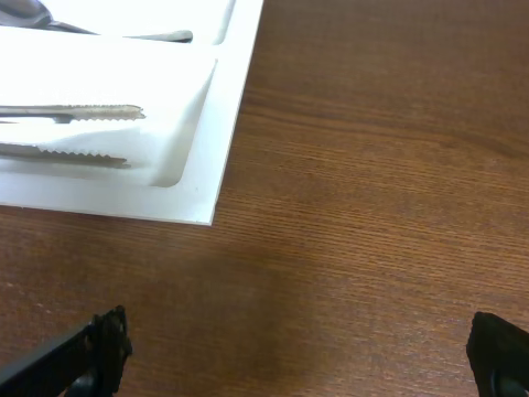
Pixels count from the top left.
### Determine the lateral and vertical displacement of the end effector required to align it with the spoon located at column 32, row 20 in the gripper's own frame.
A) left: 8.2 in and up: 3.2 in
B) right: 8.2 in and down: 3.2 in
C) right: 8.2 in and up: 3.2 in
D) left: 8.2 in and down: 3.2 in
A)

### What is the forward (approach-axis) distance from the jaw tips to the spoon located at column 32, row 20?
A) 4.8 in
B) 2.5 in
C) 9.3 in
C)

